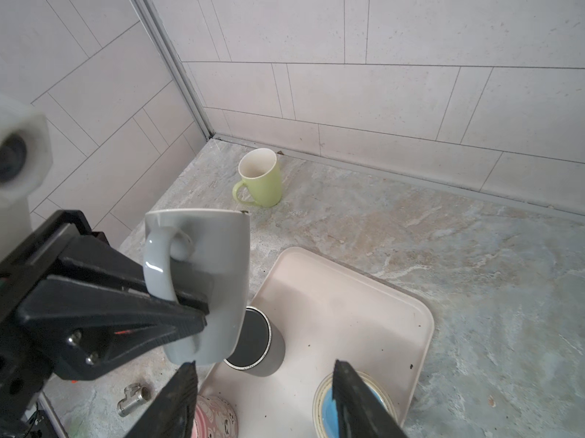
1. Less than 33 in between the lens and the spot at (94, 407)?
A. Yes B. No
A
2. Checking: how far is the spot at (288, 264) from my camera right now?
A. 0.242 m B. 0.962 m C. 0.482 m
C
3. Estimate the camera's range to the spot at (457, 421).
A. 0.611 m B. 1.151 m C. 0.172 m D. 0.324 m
D
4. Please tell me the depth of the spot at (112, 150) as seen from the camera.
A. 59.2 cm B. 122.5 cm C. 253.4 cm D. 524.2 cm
A
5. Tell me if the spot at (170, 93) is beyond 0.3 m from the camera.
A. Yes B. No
A
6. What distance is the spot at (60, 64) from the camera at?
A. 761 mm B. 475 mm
B
